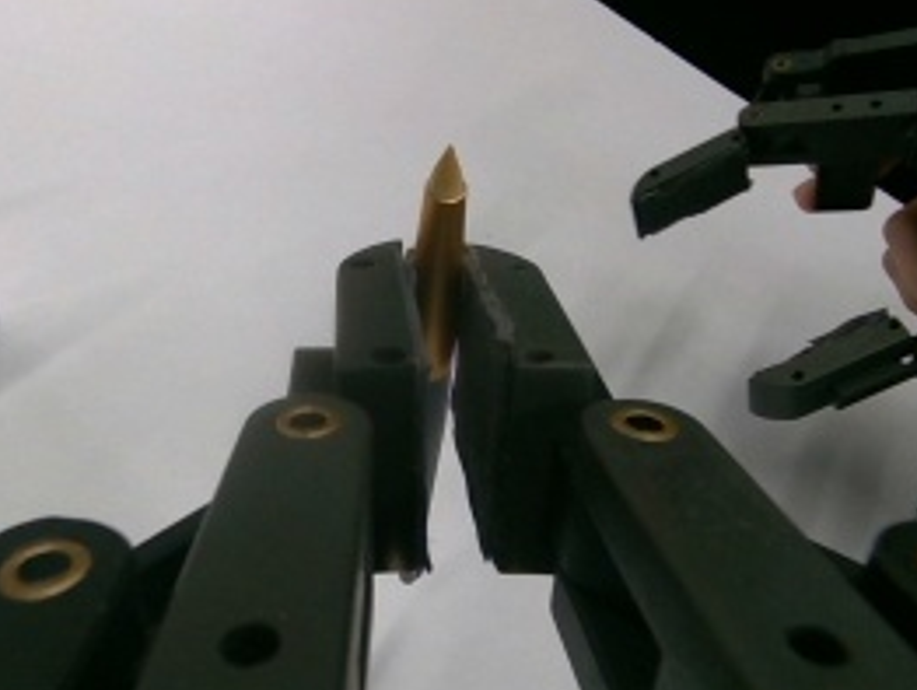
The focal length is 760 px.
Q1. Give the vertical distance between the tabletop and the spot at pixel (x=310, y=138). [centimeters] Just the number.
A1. 0.0

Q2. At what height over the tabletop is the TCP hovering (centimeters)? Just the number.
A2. 13.7

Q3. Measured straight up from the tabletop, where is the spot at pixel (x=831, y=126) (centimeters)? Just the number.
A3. 12.1

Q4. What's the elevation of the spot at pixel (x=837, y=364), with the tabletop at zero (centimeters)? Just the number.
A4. 9.8

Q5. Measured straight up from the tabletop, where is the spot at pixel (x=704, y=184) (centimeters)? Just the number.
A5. 8.9

